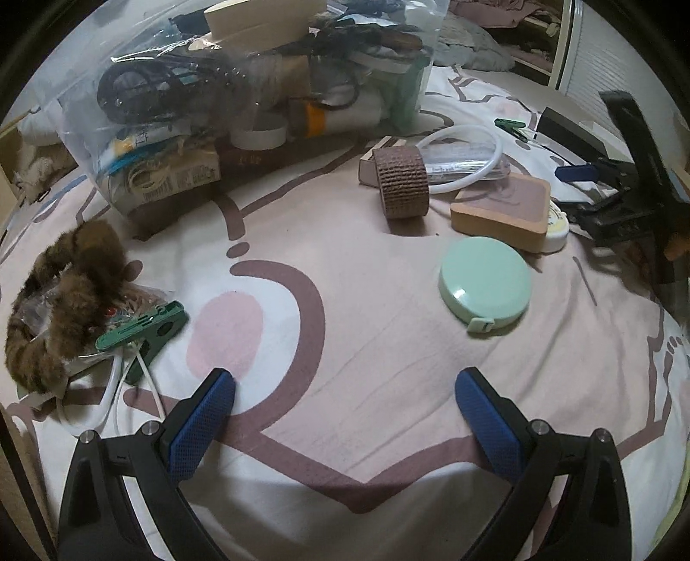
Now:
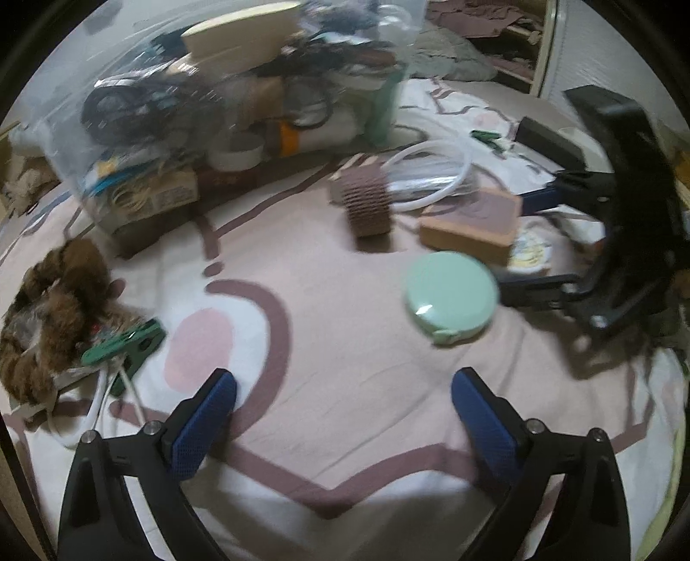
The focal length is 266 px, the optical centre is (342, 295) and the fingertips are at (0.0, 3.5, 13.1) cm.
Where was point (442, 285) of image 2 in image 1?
[477, 271]
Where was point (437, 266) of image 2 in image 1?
[471, 251]
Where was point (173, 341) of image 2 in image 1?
[196, 325]
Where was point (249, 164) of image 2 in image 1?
[274, 143]
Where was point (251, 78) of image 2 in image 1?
[276, 56]
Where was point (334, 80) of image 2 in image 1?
[360, 62]
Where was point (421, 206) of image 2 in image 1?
[453, 189]
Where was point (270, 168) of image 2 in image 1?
[295, 148]
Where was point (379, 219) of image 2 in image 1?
[416, 200]
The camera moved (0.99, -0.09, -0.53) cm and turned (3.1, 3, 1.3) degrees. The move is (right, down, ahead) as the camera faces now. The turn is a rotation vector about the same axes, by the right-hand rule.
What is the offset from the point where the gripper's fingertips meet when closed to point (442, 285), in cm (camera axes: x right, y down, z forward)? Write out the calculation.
Match in image 1: (477, 271)
Lens distortion: too large to triangulate
Depth by eye ≈ 12.9 cm
Right of the camera ≈ 5.1 cm
Down from the camera ≈ -0.5 cm
Offset = (right, down, depth) − fingertips = (5.1, -0.5, 12.9) − (0.0, 3.5, 13.1) = (5.1, -4.0, -0.2) cm
Between the fingers? no
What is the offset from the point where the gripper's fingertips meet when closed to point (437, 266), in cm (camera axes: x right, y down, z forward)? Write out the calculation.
Match in image 1: (471, 251)
Lens distortion: too large to triangulate
Depth by eye ≈ 13.6 cm
Right of the camera ≈ 5.1 cm
Down from the camera ≈ -1.6 cm
Offset = (right, down, depth) − fingertips = (5.1, -1.6, 13.6) − (0.0, 3.5, 13.1) = (5.1, -5.1, 0.5) cm
Between the fingers? no
